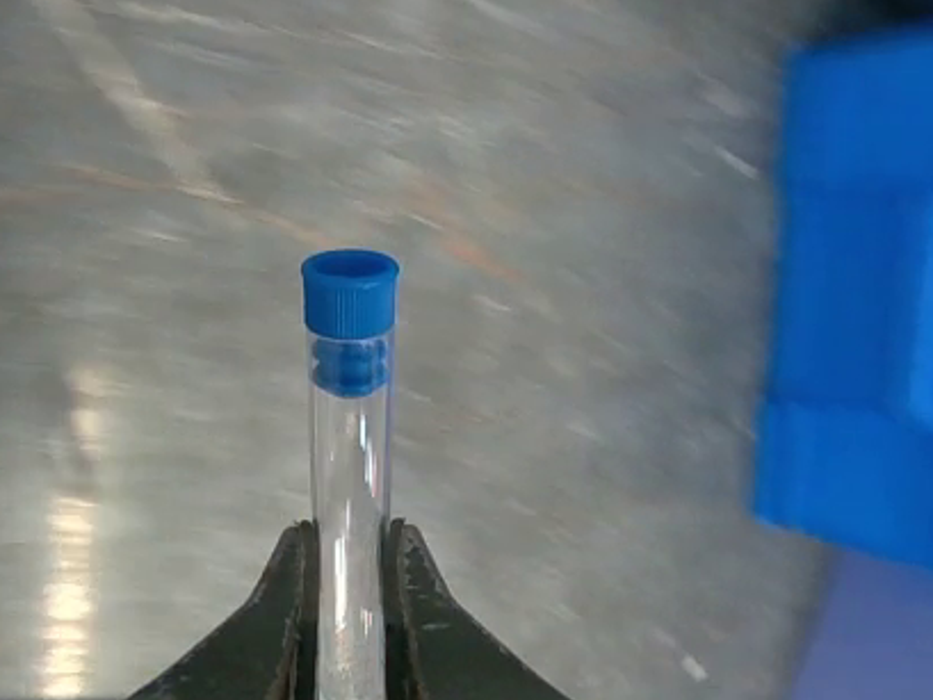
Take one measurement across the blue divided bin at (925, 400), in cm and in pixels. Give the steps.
True size: about 18.6 cm
Edge pixels: (919, 26), (919, 564)
Size in pixels = 564 - 26 = 538 px
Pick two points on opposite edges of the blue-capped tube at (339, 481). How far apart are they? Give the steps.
True size: about 1.1 cm
Edge pixels: (313, 481), (388, 481)
Size in pixels = 388 - 313 = 75 px
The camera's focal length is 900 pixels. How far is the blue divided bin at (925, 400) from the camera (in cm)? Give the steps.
Depth = focal length * true size / size in pixels = 900 * 18.6 / 538 = 31.1 cm
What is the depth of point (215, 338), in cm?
22.6
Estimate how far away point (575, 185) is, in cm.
28.8
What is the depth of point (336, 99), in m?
0.233
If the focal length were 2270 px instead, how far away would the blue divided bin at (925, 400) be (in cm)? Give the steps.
Depth = focal length * true size / size in pixels = 2270 * 18.6 / 538 = 78.5 cm
